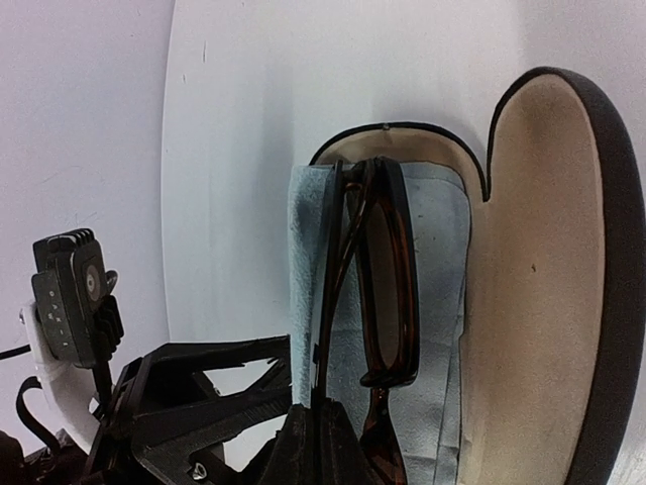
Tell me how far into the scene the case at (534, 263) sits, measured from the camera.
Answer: About 8.7 cm.
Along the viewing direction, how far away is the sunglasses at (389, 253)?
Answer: About 9.2 cm.
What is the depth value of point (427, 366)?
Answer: About 10.5 cm.
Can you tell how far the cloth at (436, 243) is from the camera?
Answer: About 10.6 cm.
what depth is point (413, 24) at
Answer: About 12.1 cm.
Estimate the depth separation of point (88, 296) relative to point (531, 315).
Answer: About 2.3 cm.
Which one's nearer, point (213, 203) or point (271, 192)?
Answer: Point (271, 192).
